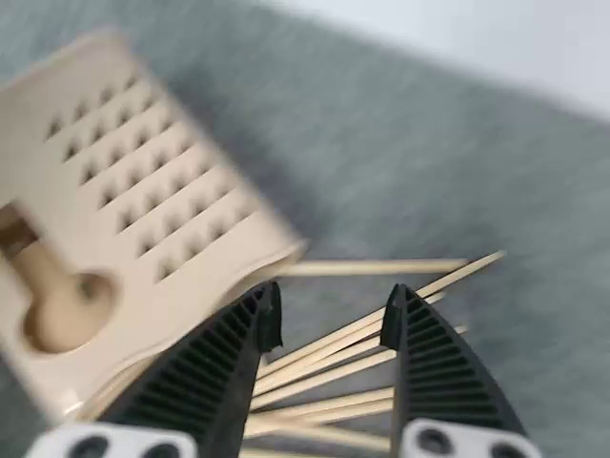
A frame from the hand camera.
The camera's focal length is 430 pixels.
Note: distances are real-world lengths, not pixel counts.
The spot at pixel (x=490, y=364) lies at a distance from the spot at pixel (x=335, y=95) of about 0.21 m.
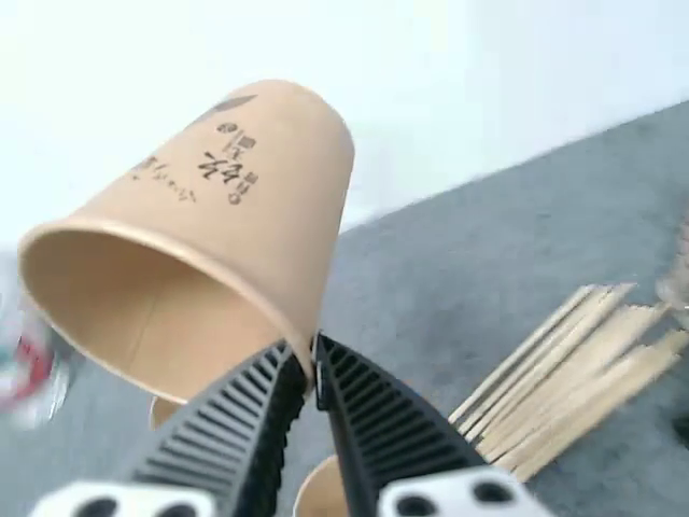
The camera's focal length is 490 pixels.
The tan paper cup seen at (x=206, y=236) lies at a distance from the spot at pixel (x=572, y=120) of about 0.51 m.
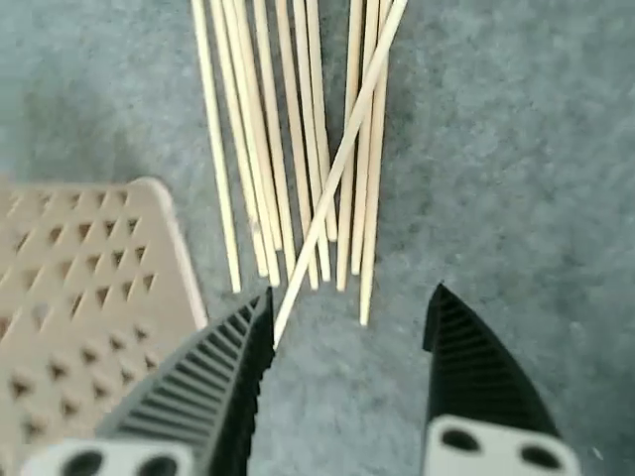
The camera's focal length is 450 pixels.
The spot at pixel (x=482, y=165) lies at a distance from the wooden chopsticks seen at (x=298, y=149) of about 0.08 m.
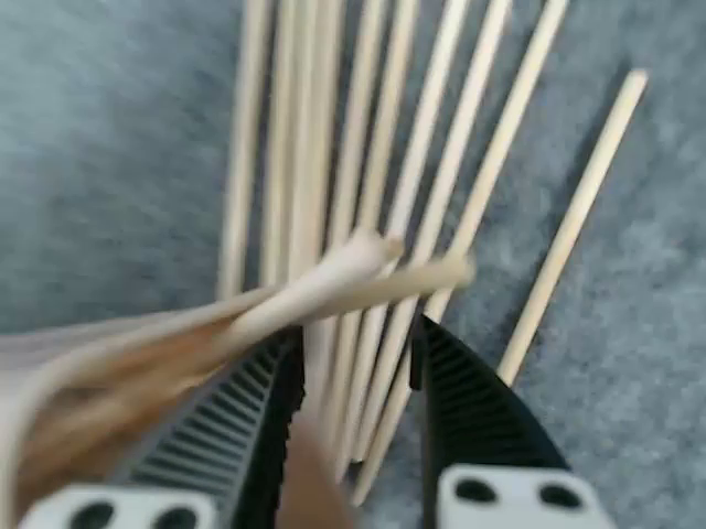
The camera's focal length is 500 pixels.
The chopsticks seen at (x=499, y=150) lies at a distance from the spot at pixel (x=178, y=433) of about 0.10 m.
